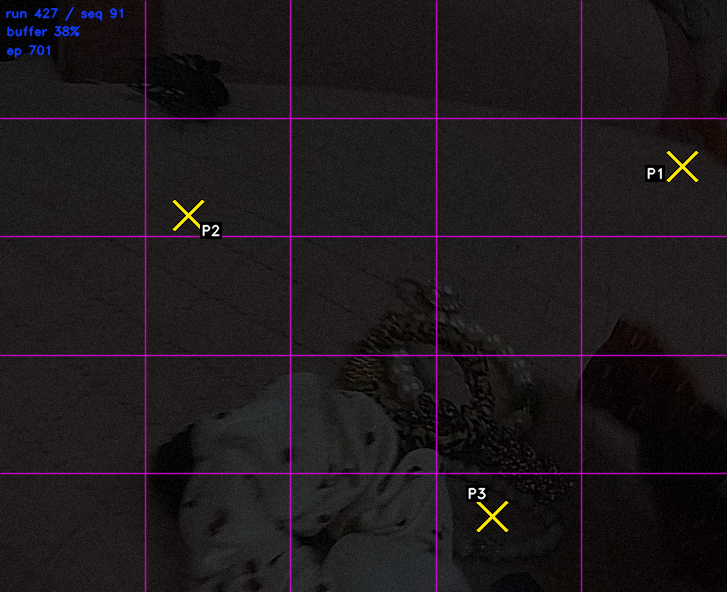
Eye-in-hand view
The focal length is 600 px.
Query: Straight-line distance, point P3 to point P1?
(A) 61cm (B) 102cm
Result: A
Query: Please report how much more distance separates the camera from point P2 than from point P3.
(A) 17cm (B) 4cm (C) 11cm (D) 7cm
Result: C
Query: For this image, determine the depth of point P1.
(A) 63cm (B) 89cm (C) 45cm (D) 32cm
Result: A
